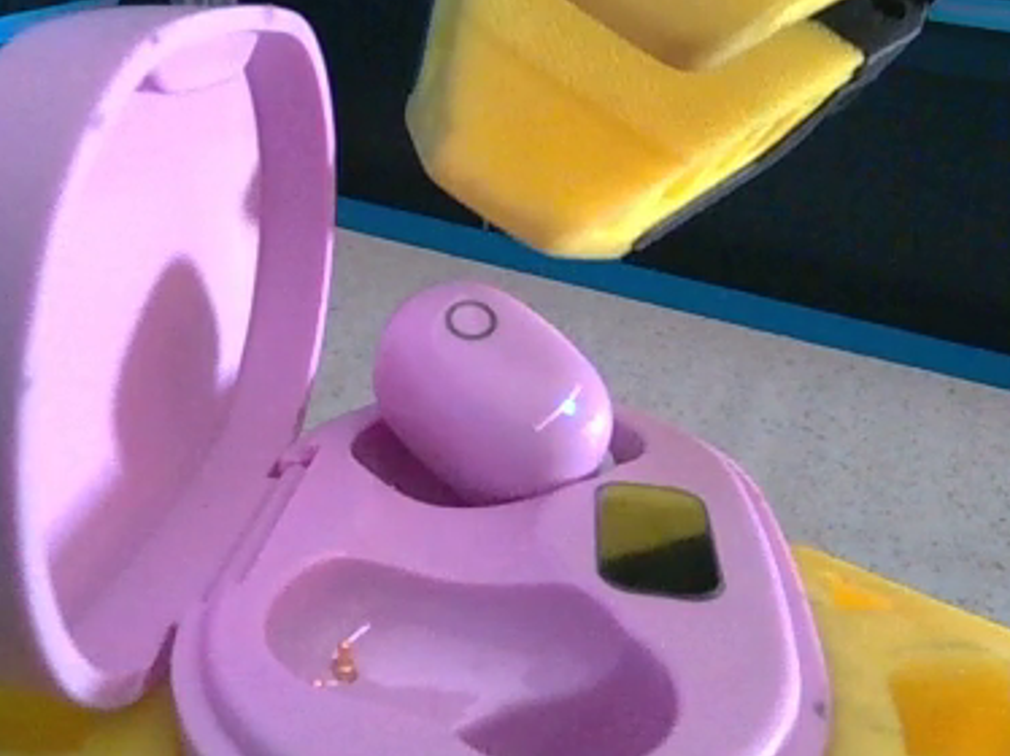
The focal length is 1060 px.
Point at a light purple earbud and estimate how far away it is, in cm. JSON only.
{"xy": [484, 390], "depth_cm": 8.2}
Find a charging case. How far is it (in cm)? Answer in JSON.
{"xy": [419, 679], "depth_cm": 6.5}
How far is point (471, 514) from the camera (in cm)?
7.5
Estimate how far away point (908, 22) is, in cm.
14.1
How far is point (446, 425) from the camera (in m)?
0.08
